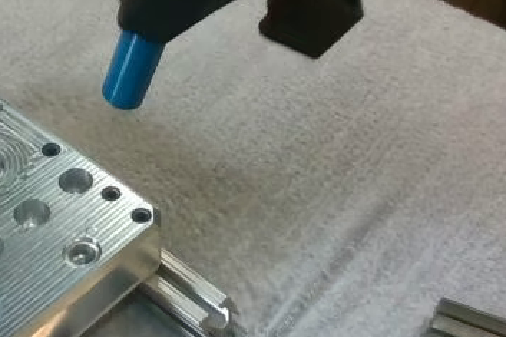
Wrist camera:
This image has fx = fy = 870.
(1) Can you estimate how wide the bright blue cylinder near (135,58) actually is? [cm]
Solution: 1.6 centimetres
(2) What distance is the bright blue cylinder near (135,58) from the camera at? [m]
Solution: 0.325 metres
